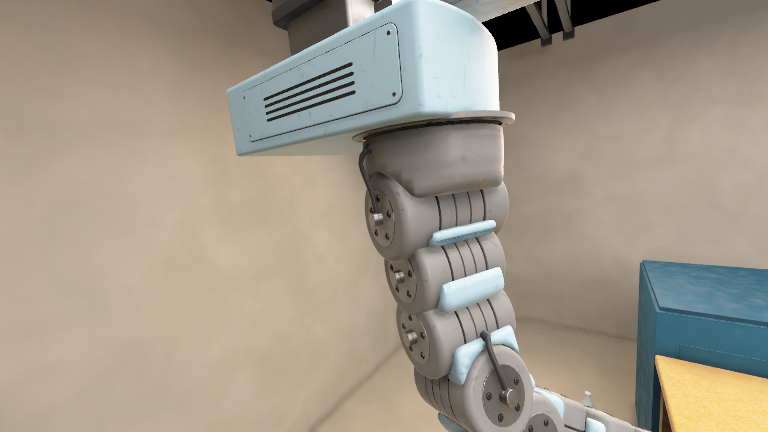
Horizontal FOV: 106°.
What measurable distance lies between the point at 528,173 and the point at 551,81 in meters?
0.77

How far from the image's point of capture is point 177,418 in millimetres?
1271

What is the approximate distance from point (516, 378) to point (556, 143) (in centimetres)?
268.3

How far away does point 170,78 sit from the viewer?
1.24 meters

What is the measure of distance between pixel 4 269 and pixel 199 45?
1082 millimetres

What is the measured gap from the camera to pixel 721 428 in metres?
0.85

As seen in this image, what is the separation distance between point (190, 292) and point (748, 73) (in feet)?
11.22

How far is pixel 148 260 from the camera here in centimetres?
118.4

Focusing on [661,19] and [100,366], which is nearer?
[100,366]

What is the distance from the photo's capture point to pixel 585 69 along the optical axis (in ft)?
7.52

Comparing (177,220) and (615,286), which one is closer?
(177,220)

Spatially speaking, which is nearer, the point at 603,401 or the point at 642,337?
the point at 642,337

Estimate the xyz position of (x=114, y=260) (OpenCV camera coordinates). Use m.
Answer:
(-1.016, 0.168, 1.101)

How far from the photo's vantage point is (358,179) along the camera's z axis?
7.211 feet

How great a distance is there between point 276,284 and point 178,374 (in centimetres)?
56.4

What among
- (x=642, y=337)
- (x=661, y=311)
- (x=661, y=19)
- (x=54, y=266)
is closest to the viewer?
(x=54, y=266)

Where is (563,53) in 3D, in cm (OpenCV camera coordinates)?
(144.9, -131.1, 235.7)

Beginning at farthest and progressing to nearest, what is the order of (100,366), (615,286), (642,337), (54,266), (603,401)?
(615,286) → (603,401) → (642,337) → (100,366) → (54,266)

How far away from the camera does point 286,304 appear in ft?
5.60

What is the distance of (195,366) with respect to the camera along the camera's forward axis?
1.33 meters

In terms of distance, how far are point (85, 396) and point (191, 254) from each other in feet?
1.90

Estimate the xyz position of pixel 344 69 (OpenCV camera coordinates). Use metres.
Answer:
(-0.036, -0.134, 0.267)

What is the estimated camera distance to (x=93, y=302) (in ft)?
3.47
